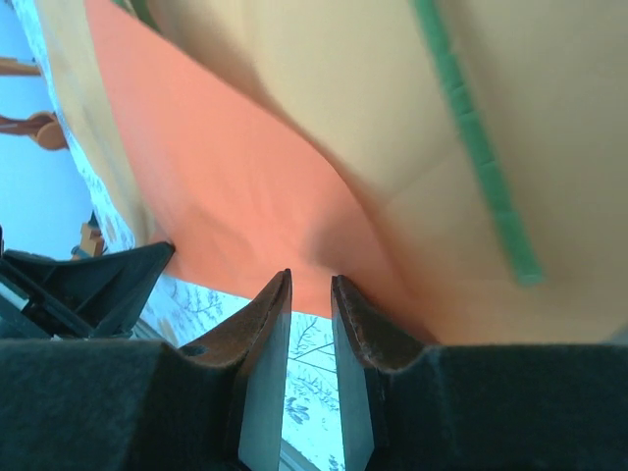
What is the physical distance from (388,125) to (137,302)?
265mm

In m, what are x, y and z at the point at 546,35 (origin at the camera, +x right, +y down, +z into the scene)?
(0.043, -0.037, 0.072)

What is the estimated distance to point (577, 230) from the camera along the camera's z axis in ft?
0.26

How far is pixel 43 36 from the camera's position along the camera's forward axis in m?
0.45

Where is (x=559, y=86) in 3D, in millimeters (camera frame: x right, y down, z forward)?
(46, -28, 73)

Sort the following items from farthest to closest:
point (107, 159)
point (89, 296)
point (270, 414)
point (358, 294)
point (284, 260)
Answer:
point (107, 159), point (89, 296), point (284, 260), point (358, 294), point (270, 414)

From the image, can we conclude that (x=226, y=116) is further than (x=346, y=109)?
Yes

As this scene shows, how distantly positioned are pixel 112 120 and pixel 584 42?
1.160 ft

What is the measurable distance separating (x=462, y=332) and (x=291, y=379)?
13.2cm

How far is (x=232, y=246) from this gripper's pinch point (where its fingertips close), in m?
0.08

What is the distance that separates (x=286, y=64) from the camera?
0.13 meters

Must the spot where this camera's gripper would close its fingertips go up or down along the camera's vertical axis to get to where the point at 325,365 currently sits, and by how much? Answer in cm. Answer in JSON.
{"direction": "down", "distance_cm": 4.3}

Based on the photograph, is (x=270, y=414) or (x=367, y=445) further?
(x=270, y=414)

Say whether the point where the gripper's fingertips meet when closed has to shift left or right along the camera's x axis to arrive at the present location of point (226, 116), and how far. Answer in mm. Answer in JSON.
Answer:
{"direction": "left", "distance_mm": 38}

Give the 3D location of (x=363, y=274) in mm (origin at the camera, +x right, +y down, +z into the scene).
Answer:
(17, 14, 137)

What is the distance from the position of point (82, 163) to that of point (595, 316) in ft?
1.95

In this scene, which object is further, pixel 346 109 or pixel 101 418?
pixel 346 109

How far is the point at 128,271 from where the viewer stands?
0.30 m

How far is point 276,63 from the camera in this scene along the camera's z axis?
0.445ft

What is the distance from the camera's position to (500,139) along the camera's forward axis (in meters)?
0.09

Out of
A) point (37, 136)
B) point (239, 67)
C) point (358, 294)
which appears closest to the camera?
point (358, 294)

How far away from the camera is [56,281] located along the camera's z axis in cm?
29.3

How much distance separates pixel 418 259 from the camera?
11.5cm

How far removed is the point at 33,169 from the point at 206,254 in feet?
1.74

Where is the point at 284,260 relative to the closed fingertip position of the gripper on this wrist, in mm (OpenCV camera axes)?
(-13, -7, 27)

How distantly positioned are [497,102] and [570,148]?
0.058 feet

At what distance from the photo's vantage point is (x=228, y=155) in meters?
0.18
